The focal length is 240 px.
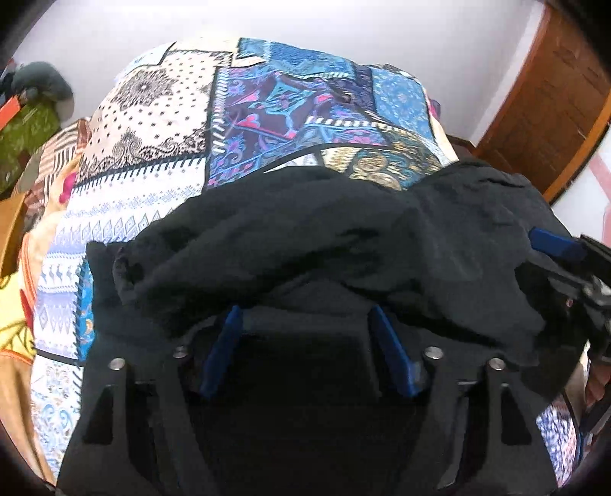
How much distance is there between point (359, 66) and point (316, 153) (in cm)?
40.4

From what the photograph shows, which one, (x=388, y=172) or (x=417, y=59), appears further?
(x=417, y=59)

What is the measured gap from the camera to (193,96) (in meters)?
0.247

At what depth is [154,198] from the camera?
21.2cm

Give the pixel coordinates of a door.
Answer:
(550, 103)

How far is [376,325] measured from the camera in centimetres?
9.5

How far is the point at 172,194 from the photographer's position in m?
0.218

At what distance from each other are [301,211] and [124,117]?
0.298 meters

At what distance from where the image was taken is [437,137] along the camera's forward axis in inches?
19.02

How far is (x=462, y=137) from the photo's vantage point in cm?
158.1

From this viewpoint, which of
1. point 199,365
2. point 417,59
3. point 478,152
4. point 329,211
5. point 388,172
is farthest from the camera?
point 478,152

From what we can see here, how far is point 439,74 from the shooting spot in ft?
3.426

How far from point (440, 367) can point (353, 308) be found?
0.157 feet

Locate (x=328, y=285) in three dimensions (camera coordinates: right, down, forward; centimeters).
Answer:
(1.0, 1.7, 10.2)

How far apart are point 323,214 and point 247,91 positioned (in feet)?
0.999

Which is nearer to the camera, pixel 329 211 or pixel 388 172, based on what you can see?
pixel 329 211

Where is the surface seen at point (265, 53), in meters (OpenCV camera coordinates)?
(-0.085, -0.406, 0.363)

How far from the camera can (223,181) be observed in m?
0.215
